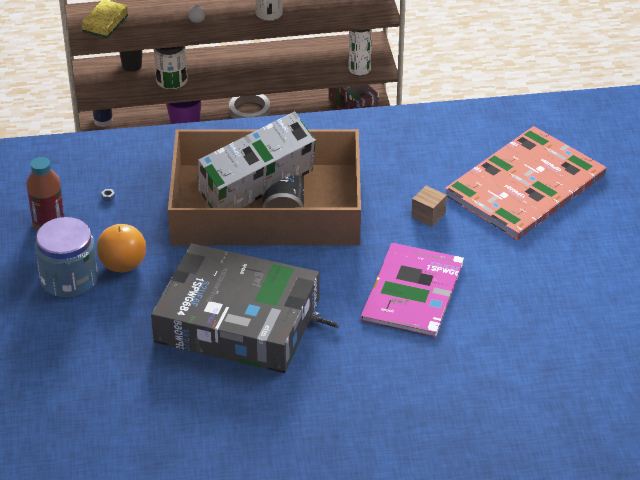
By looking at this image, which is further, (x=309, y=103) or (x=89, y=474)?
(x=309, y=103)

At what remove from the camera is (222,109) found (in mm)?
4221

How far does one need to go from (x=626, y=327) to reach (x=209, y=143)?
2.451 ft

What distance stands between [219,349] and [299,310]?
0.131m

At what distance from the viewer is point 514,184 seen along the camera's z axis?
2.789 m

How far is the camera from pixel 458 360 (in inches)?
99.17

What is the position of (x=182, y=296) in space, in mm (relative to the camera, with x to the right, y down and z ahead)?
(-204, 84, 2534)

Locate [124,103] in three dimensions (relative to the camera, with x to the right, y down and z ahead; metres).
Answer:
(-0.455, -0.318, 3.980)

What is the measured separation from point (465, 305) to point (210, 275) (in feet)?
1.282

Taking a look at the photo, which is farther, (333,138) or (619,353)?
(333,138)

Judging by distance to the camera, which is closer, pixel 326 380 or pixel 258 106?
pixel 326 380

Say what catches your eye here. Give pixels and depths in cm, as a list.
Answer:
- book (412, 290): 261.3 cm
- box (236, 307): 251.7 cm

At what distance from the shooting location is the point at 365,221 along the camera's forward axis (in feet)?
9.011

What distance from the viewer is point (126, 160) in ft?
9.385

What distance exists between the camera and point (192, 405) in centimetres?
245.4

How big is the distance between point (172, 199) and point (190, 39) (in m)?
1.283

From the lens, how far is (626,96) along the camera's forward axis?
2988mm

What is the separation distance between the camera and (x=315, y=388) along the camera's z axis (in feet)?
8.130
